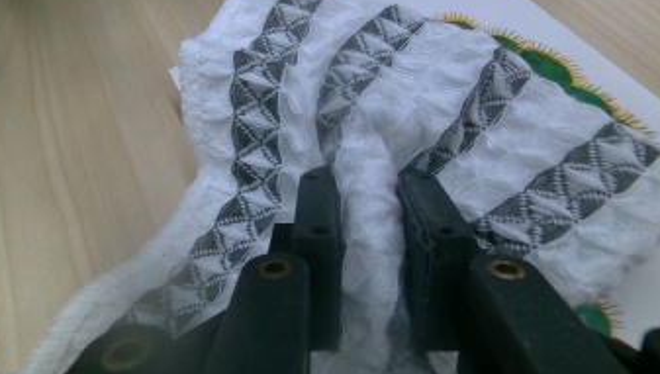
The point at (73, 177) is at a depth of 15 cm.
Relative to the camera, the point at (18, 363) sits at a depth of 12 cm.
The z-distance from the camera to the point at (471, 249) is 7 cm.
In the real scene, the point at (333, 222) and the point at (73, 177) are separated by 12 cm, point to point.
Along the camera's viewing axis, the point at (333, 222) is 8 cm out.
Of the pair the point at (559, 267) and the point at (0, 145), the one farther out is the point at (0, 145).
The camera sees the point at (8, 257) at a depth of 14 cm.
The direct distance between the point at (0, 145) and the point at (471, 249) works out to 17 cm.
